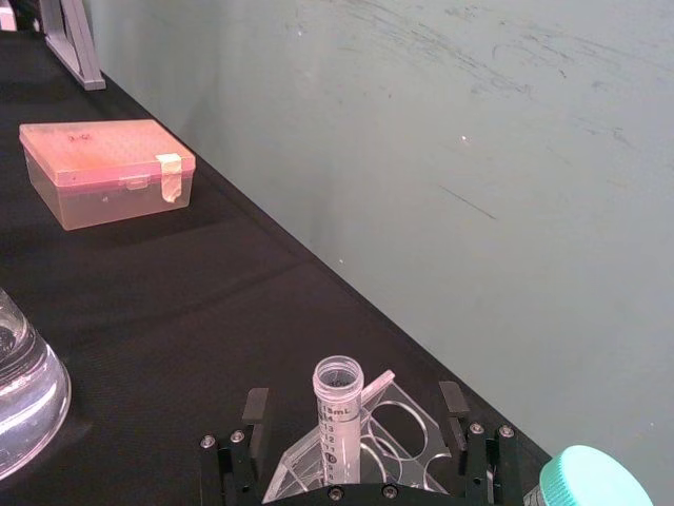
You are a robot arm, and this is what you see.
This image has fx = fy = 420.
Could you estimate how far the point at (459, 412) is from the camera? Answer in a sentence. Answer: The distance between the lens and the point at (459, 412) is 0.141 m.
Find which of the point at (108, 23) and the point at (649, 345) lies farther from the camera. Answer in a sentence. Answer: Between the point at (108, 23) and the point at (649, 345), the more distant from the lens is the point at (108, 23).
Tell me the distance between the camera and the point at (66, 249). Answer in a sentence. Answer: The camera depth at the point at (66, 249) is 0.321 m.
